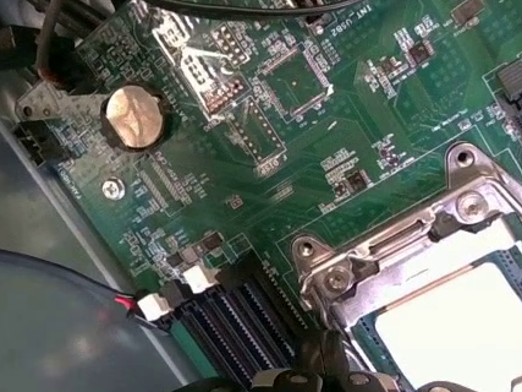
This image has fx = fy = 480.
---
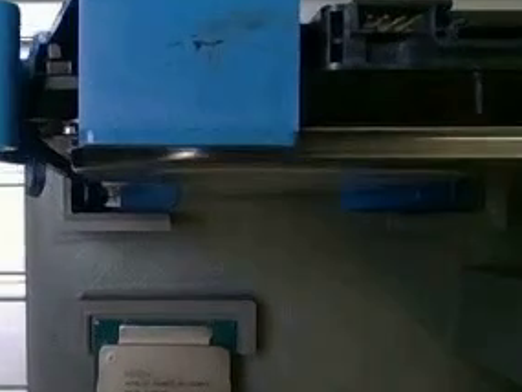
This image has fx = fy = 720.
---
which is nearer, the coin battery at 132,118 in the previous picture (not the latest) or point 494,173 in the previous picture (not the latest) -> point 494,173 in the previous picture (not the latest)
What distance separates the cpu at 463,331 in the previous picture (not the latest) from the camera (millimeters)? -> 144 millimeters
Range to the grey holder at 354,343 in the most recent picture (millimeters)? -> 243 millimeters
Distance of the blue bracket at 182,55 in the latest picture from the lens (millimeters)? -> 82 millimeters
